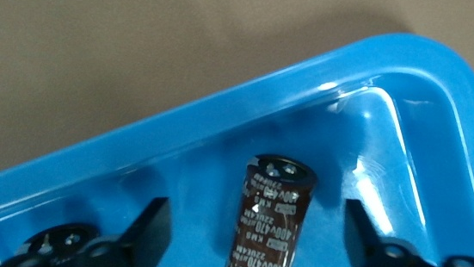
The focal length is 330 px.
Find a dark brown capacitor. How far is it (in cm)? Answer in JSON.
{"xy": [267, 228], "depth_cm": 12.7}
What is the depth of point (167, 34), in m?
0.139
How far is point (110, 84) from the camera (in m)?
0.142
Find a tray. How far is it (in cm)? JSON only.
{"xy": [405, 141], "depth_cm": 15.3}
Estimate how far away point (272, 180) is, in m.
0.125
